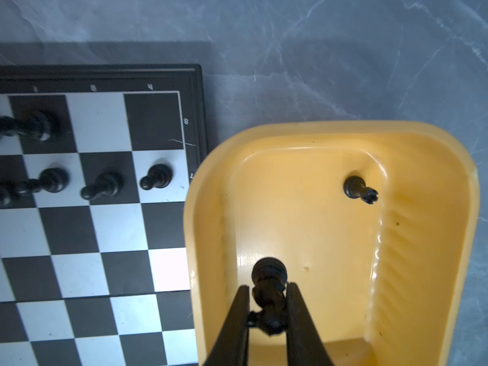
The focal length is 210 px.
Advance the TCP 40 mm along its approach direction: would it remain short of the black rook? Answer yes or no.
Yes
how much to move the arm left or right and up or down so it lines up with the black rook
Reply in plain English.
Roughly 73 mm right and 9 mm up.
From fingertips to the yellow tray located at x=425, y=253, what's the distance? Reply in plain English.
Approximately 123 mm.
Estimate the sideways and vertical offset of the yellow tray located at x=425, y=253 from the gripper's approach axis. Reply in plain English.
You'd move 113 mm right and 23 mm down.
